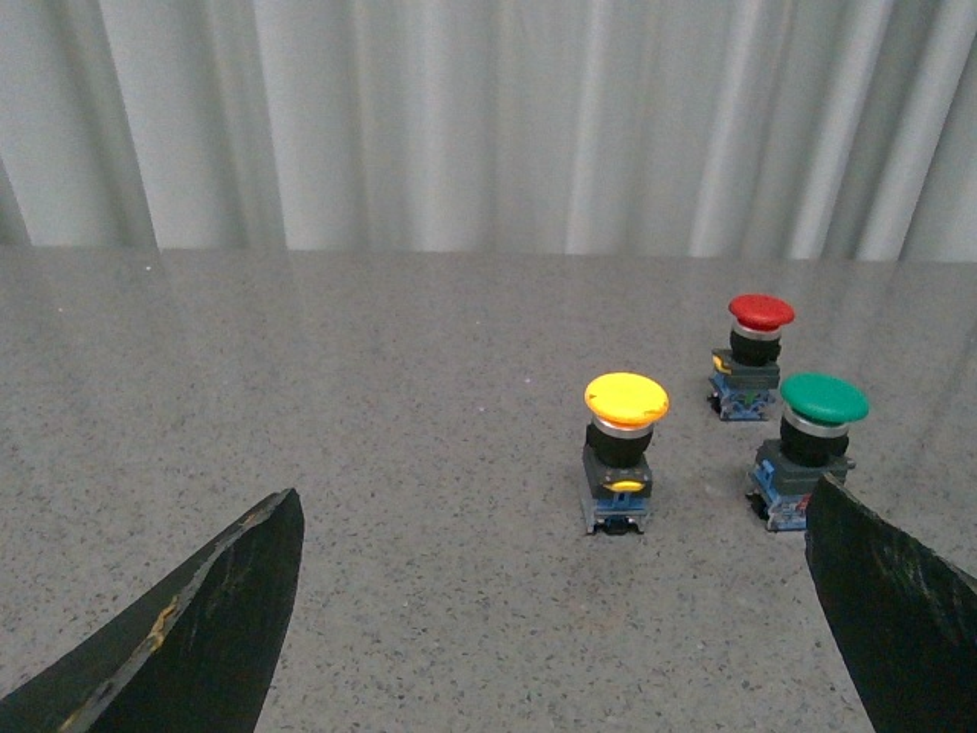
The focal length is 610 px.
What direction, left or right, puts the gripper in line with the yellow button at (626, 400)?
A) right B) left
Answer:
A) right
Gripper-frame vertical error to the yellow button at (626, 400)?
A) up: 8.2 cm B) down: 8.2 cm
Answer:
B) down: 8.2 cm
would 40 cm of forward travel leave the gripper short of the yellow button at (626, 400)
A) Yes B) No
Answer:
B) No
